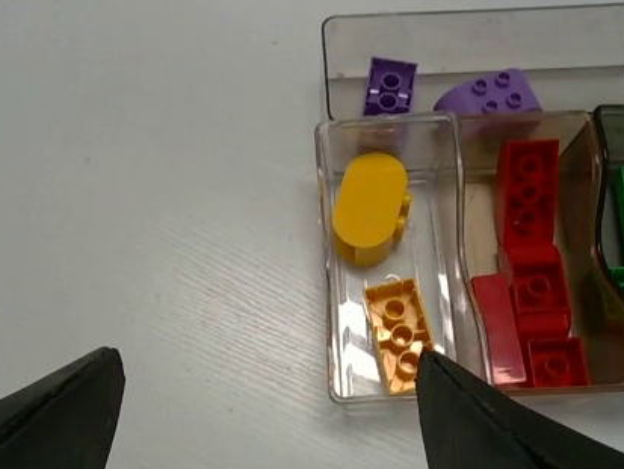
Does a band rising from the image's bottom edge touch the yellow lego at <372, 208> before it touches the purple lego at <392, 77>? yes
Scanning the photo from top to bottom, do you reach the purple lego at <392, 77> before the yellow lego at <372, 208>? yes
